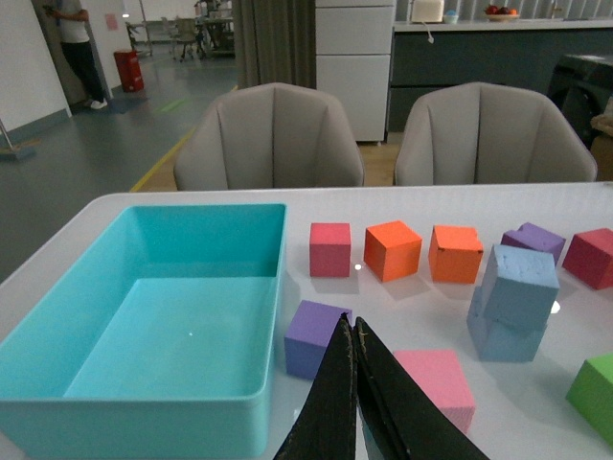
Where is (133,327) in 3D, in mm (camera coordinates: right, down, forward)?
(-223, 118, 491)

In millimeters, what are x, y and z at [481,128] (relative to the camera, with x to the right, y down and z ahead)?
(454, -276, 985)

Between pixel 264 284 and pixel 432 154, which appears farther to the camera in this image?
pixel 432 154

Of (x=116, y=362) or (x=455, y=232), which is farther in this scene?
(x=455, y=232)

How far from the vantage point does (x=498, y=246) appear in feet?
1.367

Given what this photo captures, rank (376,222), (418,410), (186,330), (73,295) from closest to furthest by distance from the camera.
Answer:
(418,410), (73,295), (186,330), (376,222)

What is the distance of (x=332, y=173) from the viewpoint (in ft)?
3.103

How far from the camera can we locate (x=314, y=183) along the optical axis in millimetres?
993

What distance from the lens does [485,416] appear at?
37.6cm

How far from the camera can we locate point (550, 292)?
36.4 cm

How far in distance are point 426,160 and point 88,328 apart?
821 millimetres

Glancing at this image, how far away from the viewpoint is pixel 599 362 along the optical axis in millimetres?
352

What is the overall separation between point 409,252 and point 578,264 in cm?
24.5

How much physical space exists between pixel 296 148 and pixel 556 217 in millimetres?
603

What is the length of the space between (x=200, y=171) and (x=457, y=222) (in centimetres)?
62.5

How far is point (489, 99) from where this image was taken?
97.6 cm

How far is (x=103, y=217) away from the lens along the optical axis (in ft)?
2.478

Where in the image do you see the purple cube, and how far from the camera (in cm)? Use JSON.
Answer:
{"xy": [314, 336], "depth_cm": 38.7}
